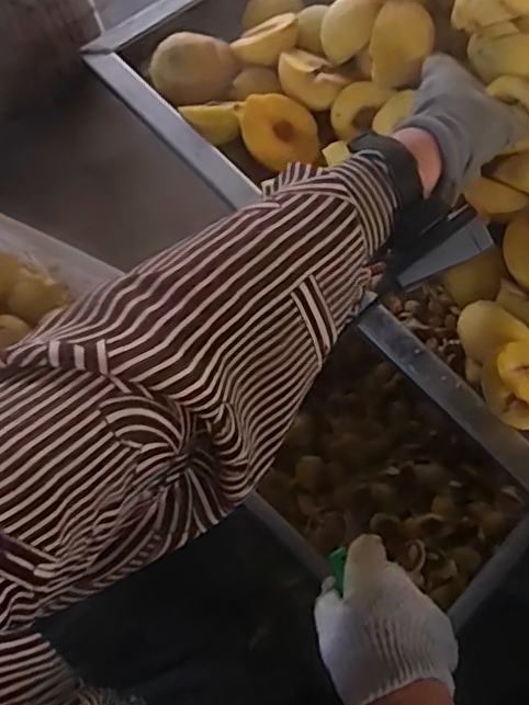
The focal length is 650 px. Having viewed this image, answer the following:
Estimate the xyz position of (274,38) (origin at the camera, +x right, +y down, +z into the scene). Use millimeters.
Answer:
(15, -308, 650)

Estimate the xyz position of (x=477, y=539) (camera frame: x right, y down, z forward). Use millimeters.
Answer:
(235, 204, 685)

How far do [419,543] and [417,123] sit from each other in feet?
1.433

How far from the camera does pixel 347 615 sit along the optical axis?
1.413ft

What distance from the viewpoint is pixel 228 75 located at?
0.659m

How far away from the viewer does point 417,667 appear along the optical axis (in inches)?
15.33

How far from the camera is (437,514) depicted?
26.71 inches

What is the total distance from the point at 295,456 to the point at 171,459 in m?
0.445

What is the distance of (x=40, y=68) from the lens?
1.225 meters

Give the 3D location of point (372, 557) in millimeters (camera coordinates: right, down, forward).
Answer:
(78, 143, 450)

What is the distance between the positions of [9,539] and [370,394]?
1.987 ft

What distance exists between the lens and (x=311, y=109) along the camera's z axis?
632 mm

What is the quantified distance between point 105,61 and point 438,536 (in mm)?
579

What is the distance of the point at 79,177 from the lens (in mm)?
1277

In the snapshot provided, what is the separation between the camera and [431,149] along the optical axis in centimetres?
41.5

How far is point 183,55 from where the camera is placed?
2.119ft
